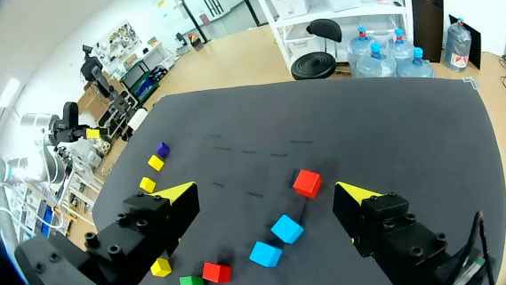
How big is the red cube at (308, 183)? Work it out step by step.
Actual size ≈ 3.5 cm
Endpoints: (296, 179), (319, 188)
Apparent size = √((319 - 296)² + (188 - 179)²) = 25 px
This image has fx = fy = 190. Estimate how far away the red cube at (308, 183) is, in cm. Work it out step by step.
Distance from the camera = focal length · actual size / apparent size = 190 · 3.5 / 25 = 26.6 cm
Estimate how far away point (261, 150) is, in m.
0.368
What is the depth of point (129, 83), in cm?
319.4
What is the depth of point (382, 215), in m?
0.060
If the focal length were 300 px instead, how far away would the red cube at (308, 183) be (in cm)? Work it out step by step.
Distance from the camera = focal length · actual size / apparent size = 300 · 3.5 / 25 = 42.0 cm
